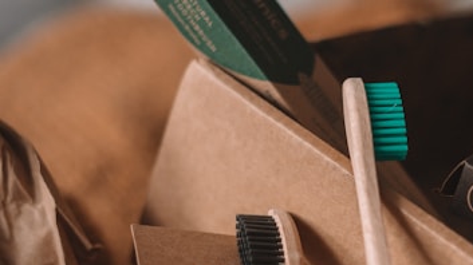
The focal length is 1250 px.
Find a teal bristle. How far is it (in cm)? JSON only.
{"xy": [387, 121], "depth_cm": 43.6}
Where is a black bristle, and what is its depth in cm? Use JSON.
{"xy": [260, 248], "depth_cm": 42.7}
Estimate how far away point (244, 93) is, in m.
0.47
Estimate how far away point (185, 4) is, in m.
0.48
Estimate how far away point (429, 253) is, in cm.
41.0
